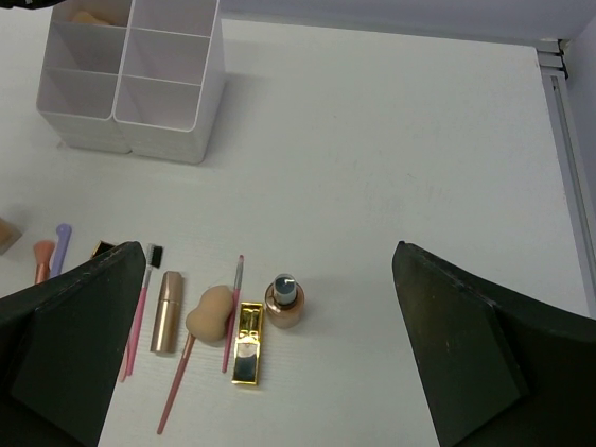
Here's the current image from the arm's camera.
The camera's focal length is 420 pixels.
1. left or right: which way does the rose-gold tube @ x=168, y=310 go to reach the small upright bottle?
right
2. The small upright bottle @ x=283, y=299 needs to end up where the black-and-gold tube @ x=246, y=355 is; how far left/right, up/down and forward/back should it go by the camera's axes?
left 3.3cm / down 6.1cm / forward 3.7cm
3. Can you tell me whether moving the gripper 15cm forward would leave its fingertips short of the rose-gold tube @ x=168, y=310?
nope
